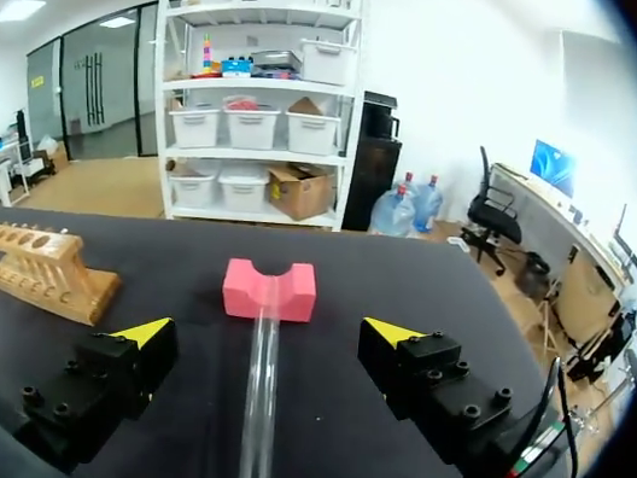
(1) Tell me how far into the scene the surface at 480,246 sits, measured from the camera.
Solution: 1.78 meters.
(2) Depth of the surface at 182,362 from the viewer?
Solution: 0.17 meters.
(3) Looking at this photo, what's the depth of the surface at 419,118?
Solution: 1.83 meters.
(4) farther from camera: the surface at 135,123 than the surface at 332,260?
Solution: Yes.
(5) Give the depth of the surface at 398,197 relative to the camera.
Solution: 1.53 meters.
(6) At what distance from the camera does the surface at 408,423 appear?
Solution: 0.16 meters.
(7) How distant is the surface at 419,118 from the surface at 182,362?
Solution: 2.21 meters.
